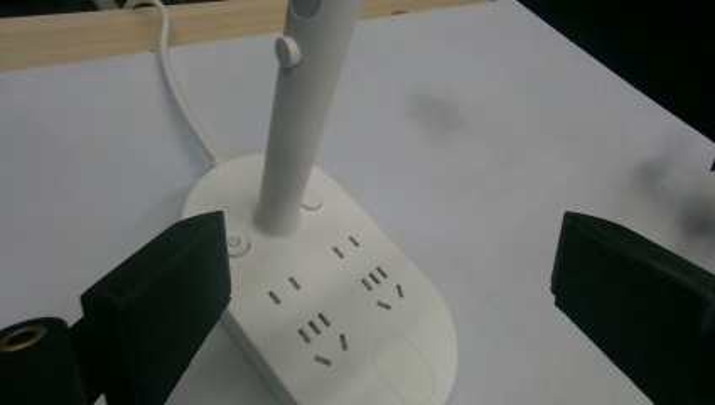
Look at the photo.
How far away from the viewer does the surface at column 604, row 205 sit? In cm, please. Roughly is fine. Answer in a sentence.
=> Relative to the camera, the surface at column 604, row 205 sits at a depth of 36cm.
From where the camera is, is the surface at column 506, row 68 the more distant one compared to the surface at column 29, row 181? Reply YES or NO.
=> YES
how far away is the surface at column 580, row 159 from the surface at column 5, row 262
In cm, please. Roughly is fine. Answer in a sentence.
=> Measured point to point, the surface at column 5, row 262 and the surface at column 580, row 159 are 48cm apart.
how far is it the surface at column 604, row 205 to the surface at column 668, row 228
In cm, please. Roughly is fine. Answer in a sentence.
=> The real-world distance between the surface at column 604, row 205 and the surface at column 668, row 228 is approximately 7cm.
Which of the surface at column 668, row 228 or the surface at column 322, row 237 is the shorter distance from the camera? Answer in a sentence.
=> Comparing how far the surface at column 668, row 228 and the surface at column 322, row 237 are from the camera, the nearer is the surface at column 322, row 237.
